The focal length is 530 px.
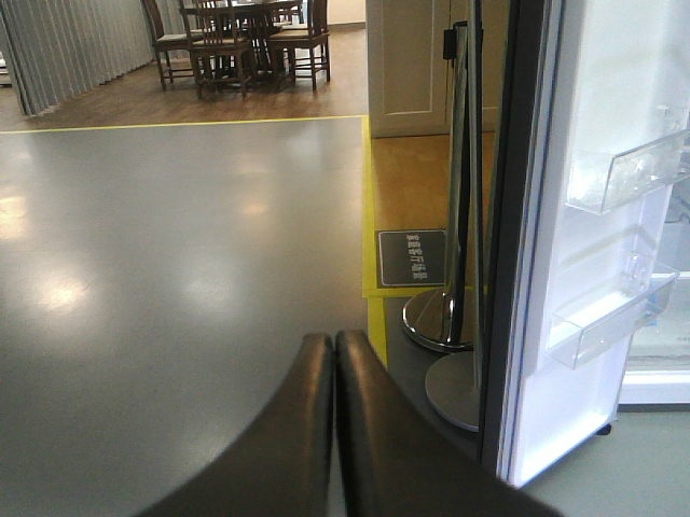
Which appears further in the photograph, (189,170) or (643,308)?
(189,170)

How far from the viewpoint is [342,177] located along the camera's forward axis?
2834 mm

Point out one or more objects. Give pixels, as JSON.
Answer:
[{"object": "table", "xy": [250, 8]}]

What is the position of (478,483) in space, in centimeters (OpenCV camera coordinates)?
(1.7, 2.9, 6.4)

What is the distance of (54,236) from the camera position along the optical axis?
2441mm

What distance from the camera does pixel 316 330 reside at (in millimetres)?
1653

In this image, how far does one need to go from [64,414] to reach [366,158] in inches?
82.68

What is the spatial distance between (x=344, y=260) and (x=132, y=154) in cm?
210.4

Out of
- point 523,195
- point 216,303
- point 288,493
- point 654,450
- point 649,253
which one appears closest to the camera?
point 288,493

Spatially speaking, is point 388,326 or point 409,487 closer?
point 409,487

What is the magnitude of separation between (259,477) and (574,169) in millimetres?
750

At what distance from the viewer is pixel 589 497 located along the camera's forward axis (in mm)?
1084

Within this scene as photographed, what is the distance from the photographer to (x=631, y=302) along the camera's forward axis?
0.965 meters

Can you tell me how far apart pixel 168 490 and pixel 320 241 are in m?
1.186

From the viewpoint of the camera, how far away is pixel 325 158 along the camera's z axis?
3133mm

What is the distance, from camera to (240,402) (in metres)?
1.404

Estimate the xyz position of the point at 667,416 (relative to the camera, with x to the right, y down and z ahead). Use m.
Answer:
(0.781, 0.423, 1.249)

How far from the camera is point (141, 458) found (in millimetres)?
1265
